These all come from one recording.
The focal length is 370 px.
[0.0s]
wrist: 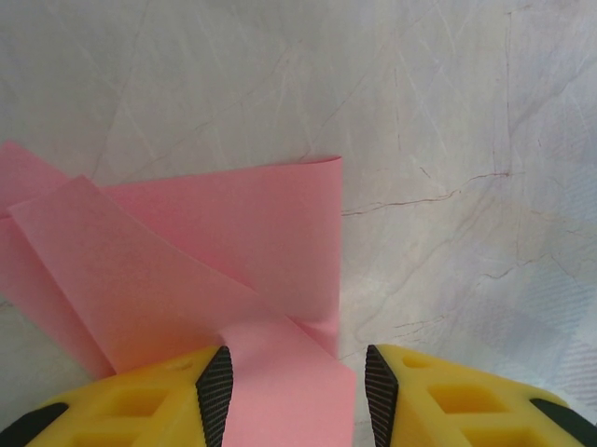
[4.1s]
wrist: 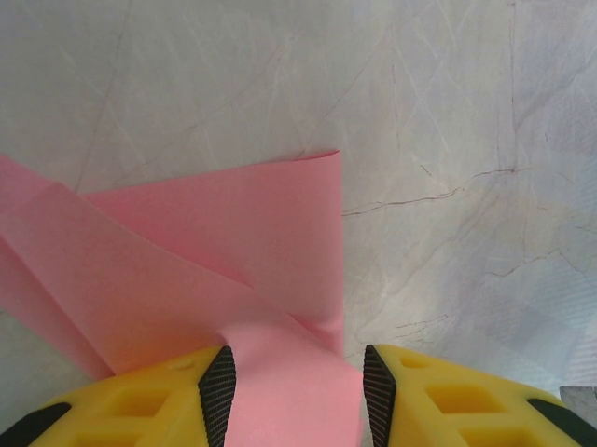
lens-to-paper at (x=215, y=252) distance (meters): 0.081
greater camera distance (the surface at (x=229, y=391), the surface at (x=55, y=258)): surface at (x=229, y=391)
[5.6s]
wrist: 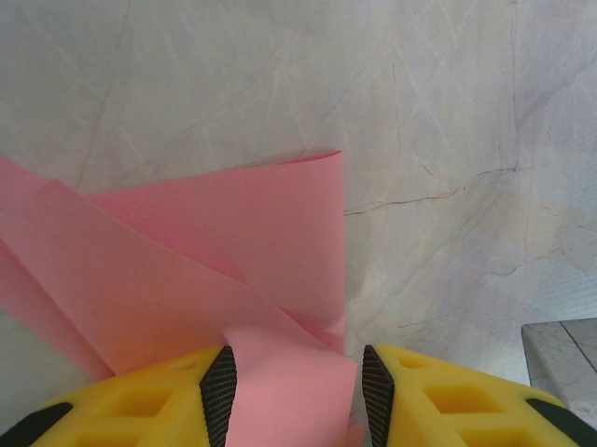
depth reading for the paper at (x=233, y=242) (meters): 0.083
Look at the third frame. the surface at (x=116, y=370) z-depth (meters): 0.077
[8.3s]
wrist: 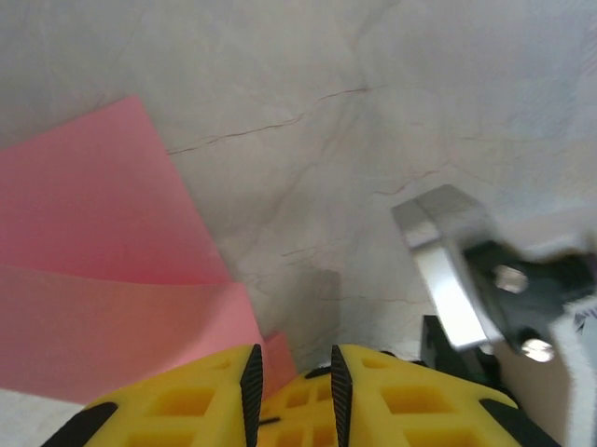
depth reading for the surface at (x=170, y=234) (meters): 0.110
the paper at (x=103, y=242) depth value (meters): 0.098
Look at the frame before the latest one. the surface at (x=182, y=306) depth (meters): 0.080
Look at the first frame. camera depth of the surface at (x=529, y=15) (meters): 0.119
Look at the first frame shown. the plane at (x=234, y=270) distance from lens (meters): 0.087
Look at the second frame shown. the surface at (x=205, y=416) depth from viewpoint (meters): 0.071
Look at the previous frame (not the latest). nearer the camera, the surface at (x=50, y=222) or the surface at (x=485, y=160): surface at (x=50, y=222)
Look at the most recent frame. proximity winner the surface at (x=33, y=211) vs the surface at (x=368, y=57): surface at (x=33, y=211)
